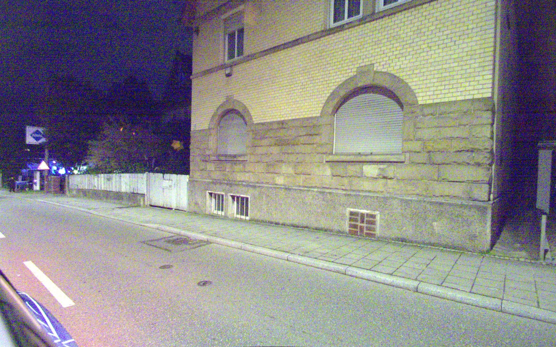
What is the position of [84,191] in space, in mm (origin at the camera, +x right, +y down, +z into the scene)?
(-12313, 1234, 18833)

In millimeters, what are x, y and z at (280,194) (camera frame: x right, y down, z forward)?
(186, 596, 7933)

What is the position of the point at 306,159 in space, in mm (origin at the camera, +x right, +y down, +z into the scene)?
(847, -334, 7464)

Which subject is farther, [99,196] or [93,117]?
[93,117]

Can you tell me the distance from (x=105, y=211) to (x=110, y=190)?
455 centimetres

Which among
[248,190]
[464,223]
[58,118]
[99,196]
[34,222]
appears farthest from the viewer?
[58,118]

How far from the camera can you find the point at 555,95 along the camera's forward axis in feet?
52.0

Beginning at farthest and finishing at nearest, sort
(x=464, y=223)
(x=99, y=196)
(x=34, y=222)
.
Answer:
1. (x=99, y=196)
2. (x=34, y=222)
3. (x=464, y=223)

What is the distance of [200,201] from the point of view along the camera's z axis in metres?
10.5

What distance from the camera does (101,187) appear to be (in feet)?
56.1

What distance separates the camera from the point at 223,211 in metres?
10.0

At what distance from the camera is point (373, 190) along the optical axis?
6280 mm

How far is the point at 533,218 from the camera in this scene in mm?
7751

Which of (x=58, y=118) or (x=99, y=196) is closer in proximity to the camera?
(x=99, y=196)

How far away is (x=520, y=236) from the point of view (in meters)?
6.05

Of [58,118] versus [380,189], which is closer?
[380,189]

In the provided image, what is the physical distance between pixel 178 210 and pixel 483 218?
33.1 ft

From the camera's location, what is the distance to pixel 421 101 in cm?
566

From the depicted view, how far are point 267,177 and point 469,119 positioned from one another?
497cm

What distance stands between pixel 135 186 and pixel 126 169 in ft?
9.17

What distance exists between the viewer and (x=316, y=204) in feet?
23.4

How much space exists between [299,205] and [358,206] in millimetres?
1592

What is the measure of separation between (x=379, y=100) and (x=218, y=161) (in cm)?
557
